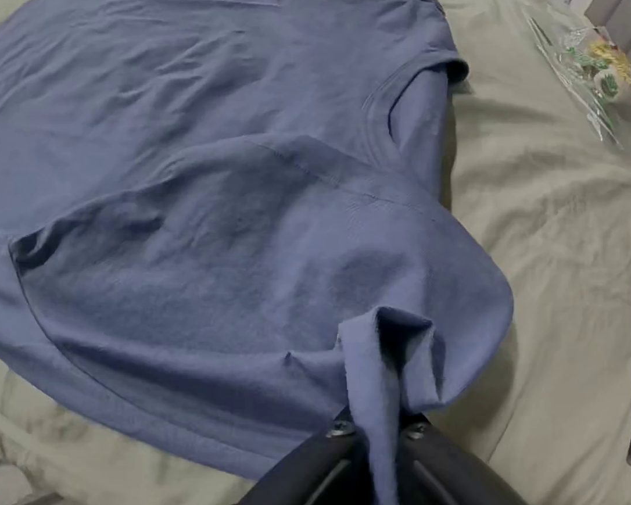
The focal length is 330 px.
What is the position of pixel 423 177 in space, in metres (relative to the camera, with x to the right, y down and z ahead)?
(0.062, -0.044, 0.181)

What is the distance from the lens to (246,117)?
0.196 m

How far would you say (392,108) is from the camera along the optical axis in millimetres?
211

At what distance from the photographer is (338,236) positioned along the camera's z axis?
15.0 cm

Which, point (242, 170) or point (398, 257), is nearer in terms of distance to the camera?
point (398, 257)

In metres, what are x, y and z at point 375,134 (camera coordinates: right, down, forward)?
(0.035, -0.074, 0.195)

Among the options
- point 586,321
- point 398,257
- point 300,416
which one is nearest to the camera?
point 300,416

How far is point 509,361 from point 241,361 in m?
0.135

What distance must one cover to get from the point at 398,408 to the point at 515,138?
0.778 feet

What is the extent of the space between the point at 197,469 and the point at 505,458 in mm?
147

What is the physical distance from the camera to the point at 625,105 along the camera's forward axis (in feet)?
0.957

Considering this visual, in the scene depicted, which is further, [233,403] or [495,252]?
[495,252]

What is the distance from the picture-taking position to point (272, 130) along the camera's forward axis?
192 millimetres

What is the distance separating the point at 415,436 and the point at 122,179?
180 millimetres

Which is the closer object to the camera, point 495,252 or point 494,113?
point 495,252

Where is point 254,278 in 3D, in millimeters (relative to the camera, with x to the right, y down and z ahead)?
(-28, 11, 149)

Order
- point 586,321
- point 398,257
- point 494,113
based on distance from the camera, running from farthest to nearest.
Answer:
point 494,113 > point 586,321 > point 398,257

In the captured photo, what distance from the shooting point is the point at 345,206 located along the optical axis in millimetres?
160

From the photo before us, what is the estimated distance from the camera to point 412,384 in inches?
3.96

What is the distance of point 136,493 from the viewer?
0.351 ft

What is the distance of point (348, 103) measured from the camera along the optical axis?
211 mm

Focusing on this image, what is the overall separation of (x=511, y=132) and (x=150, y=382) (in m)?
0.297

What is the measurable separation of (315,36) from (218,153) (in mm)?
173
